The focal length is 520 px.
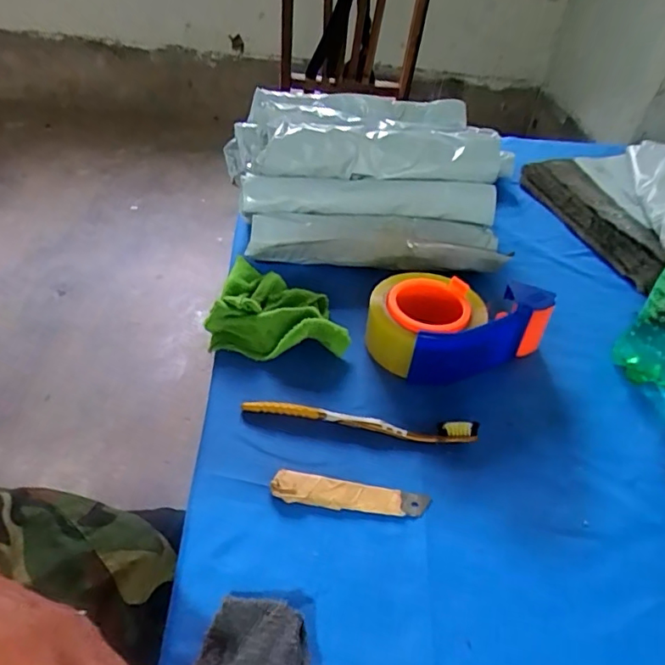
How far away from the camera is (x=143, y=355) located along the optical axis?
4.364 feet

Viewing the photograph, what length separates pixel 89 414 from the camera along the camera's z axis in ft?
3.870

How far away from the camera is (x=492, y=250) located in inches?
21.36

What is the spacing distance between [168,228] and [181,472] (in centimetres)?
97.4

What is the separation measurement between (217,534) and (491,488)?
198mm

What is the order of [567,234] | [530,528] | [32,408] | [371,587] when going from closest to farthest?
[371,587], [530,528], [567,234], [32,408]

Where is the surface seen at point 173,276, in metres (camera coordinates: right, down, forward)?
(-0.485, -0.170, 1.596)

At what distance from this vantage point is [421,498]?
0.376 metres

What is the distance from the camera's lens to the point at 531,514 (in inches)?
14.79

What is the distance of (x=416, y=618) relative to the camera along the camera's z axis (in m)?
0.317

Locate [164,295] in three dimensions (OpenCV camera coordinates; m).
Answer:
(-0.487, -0.107, 1.520)

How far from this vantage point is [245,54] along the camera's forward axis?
2261 millimetres

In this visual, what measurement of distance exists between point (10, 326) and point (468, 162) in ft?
4.076

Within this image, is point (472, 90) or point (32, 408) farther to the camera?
point (472, 90)

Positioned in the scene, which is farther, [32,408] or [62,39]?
[62,39]

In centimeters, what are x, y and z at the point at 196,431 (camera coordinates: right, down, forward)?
(-30.6, 22.2, 117.5)

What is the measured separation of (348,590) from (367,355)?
207 mm

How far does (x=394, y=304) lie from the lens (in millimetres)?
459

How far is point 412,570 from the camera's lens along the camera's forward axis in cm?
33.8

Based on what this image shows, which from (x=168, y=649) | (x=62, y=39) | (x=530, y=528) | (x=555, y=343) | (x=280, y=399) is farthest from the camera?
(x=62, y=39)

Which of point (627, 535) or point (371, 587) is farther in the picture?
point (627, 535)

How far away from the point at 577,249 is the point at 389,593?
484 millimetres

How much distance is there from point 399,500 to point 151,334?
1.158m
